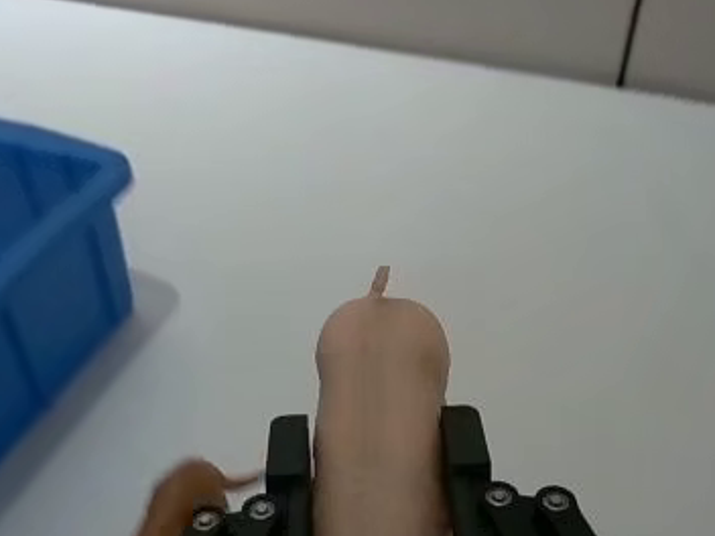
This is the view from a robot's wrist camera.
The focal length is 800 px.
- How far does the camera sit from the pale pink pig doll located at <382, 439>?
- About 161 mm.
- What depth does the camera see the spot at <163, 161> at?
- It's about 422 mm away.
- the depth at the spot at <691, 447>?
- Maybe 285 mm.
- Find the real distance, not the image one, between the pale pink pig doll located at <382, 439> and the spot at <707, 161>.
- Somewhere around 324 mm.
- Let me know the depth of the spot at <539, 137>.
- It's about 437 mm away.
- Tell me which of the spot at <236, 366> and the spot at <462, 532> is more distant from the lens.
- That would be the spot at <236, 366>.
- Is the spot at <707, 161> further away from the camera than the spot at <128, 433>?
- yes
